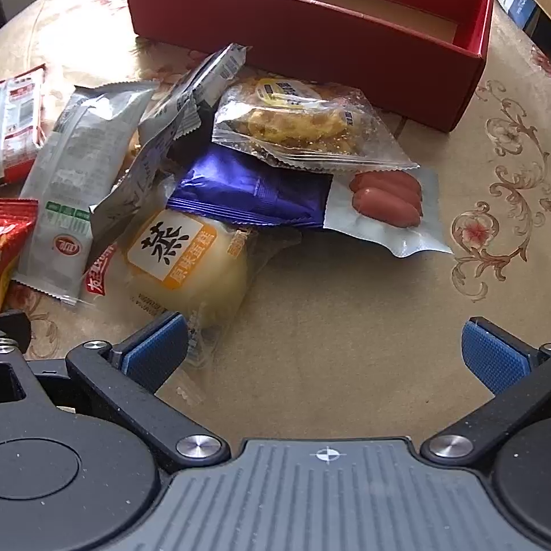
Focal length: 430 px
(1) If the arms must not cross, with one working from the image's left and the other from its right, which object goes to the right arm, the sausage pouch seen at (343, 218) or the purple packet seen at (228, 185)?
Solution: the sausage pouch
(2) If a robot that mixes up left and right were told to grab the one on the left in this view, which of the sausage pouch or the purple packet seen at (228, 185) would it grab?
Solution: the sausage pouch
